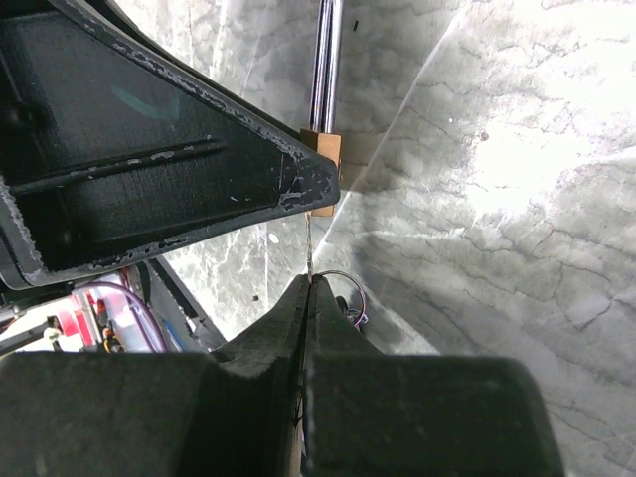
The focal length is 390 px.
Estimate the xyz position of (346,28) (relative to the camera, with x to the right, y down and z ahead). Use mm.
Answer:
(7, -67, 125)

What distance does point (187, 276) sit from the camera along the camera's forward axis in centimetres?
33.9

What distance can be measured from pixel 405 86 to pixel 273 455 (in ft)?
0.328

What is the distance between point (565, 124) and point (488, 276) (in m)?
0.045

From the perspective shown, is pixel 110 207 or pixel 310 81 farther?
pixel 310 81

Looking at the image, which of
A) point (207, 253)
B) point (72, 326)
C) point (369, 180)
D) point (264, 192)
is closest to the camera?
point (264, 192)

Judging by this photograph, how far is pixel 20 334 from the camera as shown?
1259 mm

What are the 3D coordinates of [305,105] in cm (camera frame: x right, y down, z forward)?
(-0.8, -5.0, 15.1)

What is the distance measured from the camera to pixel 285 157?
11.0 cm

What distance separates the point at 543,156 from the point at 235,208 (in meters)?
0.081

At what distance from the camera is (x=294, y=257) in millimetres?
192

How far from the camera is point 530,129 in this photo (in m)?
0.092

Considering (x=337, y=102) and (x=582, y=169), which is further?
(x=337, y=102)

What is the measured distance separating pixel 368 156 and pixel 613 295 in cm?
8.0

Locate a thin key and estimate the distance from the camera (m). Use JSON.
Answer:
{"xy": [309, 248], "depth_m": 0.173}

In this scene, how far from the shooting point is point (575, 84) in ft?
0.269

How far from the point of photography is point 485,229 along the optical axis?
108 millimetres

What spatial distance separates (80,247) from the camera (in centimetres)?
10.2
